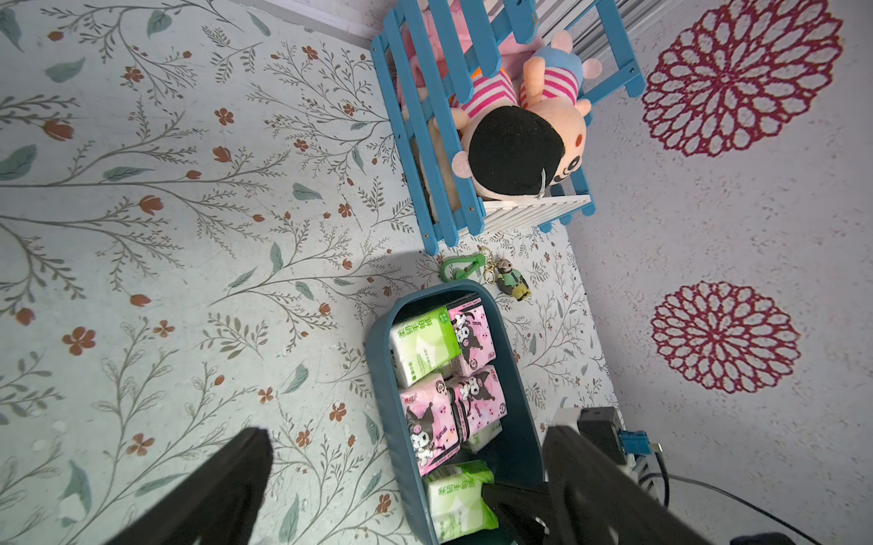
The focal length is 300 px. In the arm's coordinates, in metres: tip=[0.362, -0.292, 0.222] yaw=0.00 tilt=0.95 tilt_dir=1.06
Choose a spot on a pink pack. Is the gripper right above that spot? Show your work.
Pink pack: at (425, 400)
Where the gripper would land: (272, 401)
Error right in the image ≈ 0.122 m
Error up in the image ≈ -0.001 m
Image right, in the arm's axes = (cos(yaw), sin(yaw)) = (cos(0.00), sin(0.00)) = (1.000, 0.000)
Image up, in the arm's axes = (-sin(yaw), cos(yaw)) = (0.000, 1.000)
Move = error right * image right + error up * image up = 0.122 * (1.000, 0.000) + (-0.001) * (0.000, 1.000) = (0.122, -0.001) m
New position = tip + move = (0.362, -0.292) + (0.122, -0.001) = (0.484, -0.293) m
Distance to move = sqrt(0.122^2 + (-0.001)^2) = 0.122 m
Lined up (within 0.02 m)? 0.122 >= 0.02, so no
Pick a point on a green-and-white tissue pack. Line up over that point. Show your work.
Green-and-white tissue pack: at (423, 337)
Where the gripper would land: (272, 401)
Error right in the image ≈ 0.120 m
Error up in the image ≈ 0.054 m
Image right, in the arm's axes = (cos(yaw), sin(yaw)) = (cos(0.00), sin(0.00)) = (1.000, 0.000)
Image up, in the arm's axes = (-sin(yaw), cos(yaw)) = (0.000, 1.000)
Move = error right * image right + error up * image up = 0.120 * (1.000, 0.000) + 0.054 * (0.000, 1.000) = (0.120, 0.054) m
New position = tip + move = (0.362, -0.292) + (0.120, 0.054) = (0.482, -0.238) m
Distance to move = sqrt(0.120^2 + 0.054^2) = 0.132 m
Already lined up (within 0.02 m)? 0.132 >= 0.02, so no
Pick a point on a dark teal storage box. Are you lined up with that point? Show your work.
Dark teal storage box: at (510, 455)
Where the gripper would land: (272, 401)
Error right in the image ≈ 0.280 m
Error up in the image ≈ -0.068 m
Image right, in the arm's axes = (cos(yaw), sin(yaw)) = (cos(0.00), sin(0.00)) = (1.000, 0.000)
Image up, in the arm's axes = (-sin(yaw), cos(yaw)) = (0.000, 1.000)
Move = error right * image right + error up * image up = 0.280 * (1.000, 0.000) + (-0.068) * (0.000, 1.000) = (0.280, -0.068) m
New position = tip + move = (0.362, -0.292) + (0.280, -0.068) = (0.642, -0.360) m
Distance to move = sqrt(0.280^2 + (-0.068)^2) = 0.288 m
Lined up (within 0.02 m)? 0.288 >= 0.02, so no
